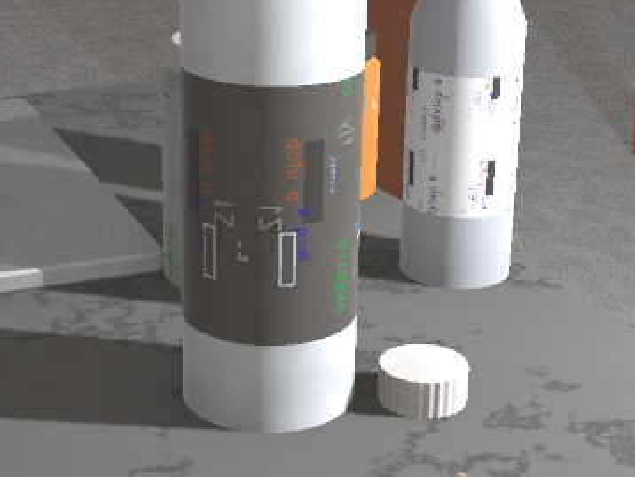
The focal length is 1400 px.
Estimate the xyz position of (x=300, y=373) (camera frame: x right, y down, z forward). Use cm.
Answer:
(-0.7, 5.6, 58.5)

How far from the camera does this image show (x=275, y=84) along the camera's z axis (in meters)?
0.54

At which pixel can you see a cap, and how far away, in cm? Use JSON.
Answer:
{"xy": [423, 380], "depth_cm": 60.2}

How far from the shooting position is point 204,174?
56.1 cm

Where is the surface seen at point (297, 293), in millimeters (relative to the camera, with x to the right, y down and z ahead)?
(-8, 22, 571)

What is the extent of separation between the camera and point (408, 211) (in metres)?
0.74

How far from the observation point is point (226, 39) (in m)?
0.54

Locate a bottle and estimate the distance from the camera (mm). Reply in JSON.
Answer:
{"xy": [463, 86], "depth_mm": 701}

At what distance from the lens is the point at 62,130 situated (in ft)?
3.27

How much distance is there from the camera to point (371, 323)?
27.44 inches

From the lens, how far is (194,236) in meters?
0.58

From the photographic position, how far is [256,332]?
57.5 centimetres
